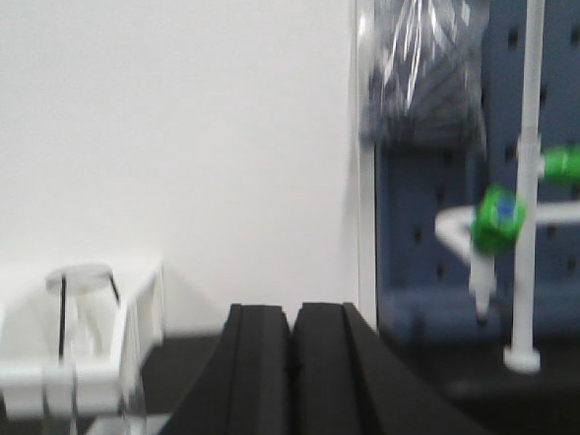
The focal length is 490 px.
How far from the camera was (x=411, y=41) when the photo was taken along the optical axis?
2.188 ft

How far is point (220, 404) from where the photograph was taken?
79 millimetres

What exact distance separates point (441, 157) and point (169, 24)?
0.444 metres

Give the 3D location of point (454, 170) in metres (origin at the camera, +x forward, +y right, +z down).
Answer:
(0.733, 0.246, -0.070)

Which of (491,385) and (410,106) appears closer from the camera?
(491,385)

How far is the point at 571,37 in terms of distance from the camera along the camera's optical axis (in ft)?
2.326

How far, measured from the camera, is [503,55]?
2.324 feet

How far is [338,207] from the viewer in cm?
76.6

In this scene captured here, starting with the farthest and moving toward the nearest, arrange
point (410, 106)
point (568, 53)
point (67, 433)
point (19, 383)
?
point (568, 53)
point (410, 106)
point (19, 383)
point (67, 433)

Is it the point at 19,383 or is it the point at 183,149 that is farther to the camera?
the point at 183,149

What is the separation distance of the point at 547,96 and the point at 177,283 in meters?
0.627

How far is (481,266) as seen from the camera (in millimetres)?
462

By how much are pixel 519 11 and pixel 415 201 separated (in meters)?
0.307

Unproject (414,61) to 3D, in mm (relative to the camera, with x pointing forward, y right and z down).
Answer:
(660, 168, -211)

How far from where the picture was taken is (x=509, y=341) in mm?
682

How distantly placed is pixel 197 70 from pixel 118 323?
0.378 metres

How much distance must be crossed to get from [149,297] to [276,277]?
7.72 inches

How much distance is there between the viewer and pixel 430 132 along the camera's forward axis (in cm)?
66.5

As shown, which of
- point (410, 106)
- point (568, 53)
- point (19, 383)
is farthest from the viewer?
point (568, 53)

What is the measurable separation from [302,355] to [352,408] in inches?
0.62

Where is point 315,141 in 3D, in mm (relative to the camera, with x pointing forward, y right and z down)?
(748, 40, -117)

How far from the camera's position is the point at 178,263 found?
77.2 cm

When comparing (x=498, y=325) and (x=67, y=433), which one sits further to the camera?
(x=498, y=325)
